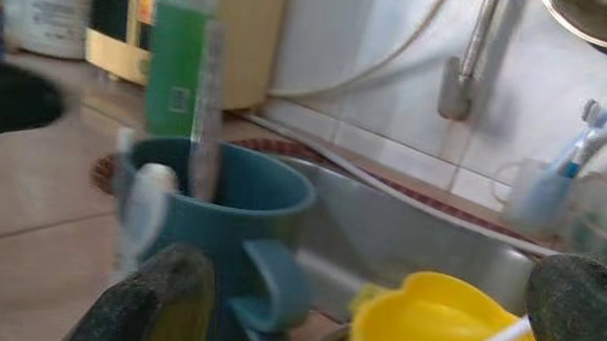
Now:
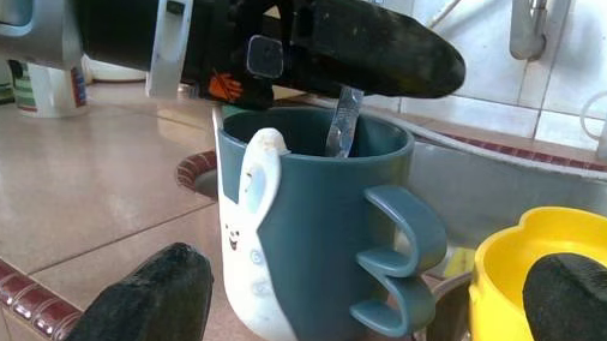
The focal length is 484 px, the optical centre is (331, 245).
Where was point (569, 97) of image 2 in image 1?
[484, 160]
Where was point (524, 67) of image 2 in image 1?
[449, 125]
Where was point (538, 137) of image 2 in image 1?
[453, 191]
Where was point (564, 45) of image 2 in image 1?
[486, 113]
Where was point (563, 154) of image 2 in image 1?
[471, 211]
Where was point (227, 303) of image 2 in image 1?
hidden
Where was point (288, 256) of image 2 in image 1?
hidden
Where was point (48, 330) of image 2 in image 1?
out of view
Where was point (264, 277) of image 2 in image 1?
hidden
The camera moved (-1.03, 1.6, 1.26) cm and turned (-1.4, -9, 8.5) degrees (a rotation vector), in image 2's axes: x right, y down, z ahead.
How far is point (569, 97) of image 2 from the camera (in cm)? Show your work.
In image 1: (484, 160)
Lens distortion: small
With the camera's turn undone = (484, 160) rotated by (1.4, 9, -8.5) degrees = (557, 113)
Shift in y = 113 - 97 = 16 px
Pixels from centre = 113 - 245 = -132 px
Depth = (focal length * move down - pixels from centre * move ahead) / shift = (484 * 1.6 - (-132) * 1.26) / 16 = (774.4 - (-166.32)) / 16 = 940.72 / 16 = 58.8 cm
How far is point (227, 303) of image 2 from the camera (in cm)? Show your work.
In image 1: hidden, so can't triangulate
Estimated depth ~ 24.9 cm
